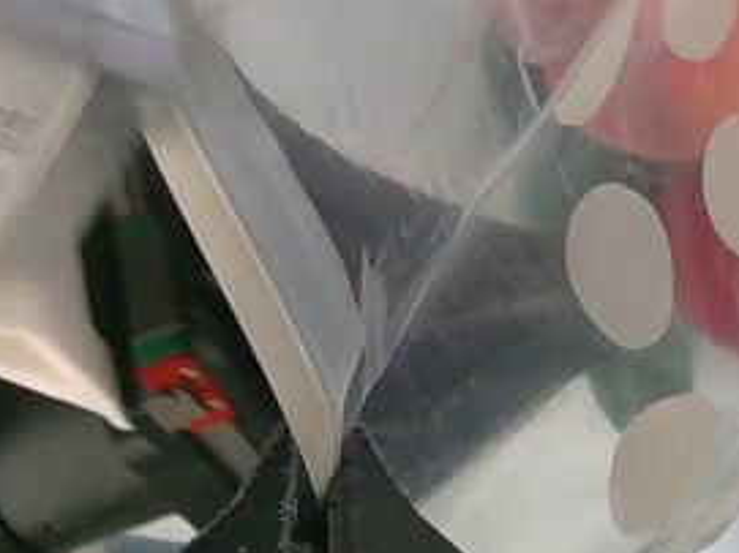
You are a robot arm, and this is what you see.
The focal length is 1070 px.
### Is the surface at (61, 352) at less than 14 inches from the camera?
yes

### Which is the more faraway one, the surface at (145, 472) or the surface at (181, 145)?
When the surface at (145, 472) and the surface at (181, 145) are compared by camera distance, the farther is the surface at (145, 472).

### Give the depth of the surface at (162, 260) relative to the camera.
The range from the camera to the surface at (162, 260) is 6.3 inches.

